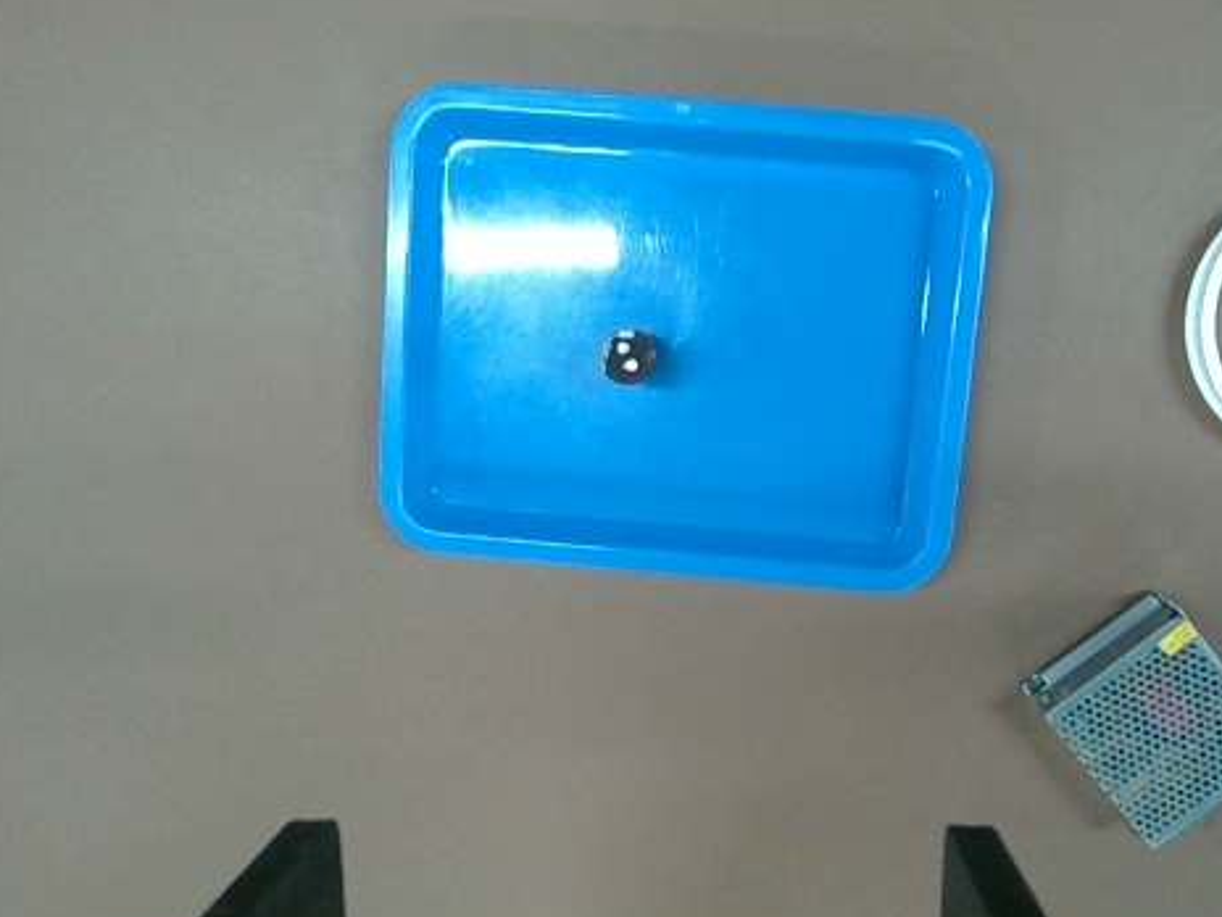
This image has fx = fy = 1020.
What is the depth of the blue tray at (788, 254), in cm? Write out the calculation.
True span ≈ 33.0 cm
Opposite edges: (388, 312), (973, 361)
Span in pixels = √((973 - 388)² + (361 - 312)²) = 587 px
Distance from the camera = focal length × true span / span in pixels = 1020 × 33.0 / 587 = 57.3 cm
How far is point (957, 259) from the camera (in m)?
0.564
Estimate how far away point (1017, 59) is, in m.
0.573
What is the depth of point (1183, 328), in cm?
59.4
